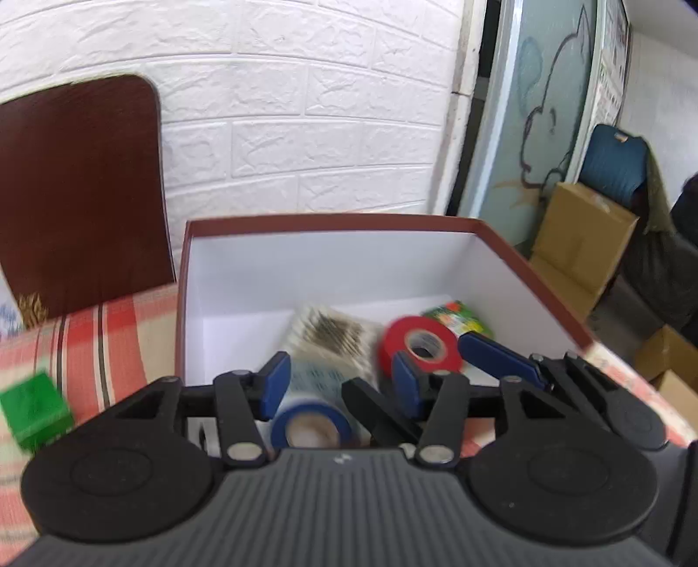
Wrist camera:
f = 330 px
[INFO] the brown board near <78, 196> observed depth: 231 millimeters
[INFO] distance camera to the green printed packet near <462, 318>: 320 millimeters
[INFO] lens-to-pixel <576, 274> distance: 918 millimeters
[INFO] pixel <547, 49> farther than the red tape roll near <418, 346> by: 298 millimeters
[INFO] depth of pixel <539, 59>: 563 millimeters
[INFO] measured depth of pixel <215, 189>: 351 millimeters
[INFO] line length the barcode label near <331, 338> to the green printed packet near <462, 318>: 145 millimeters
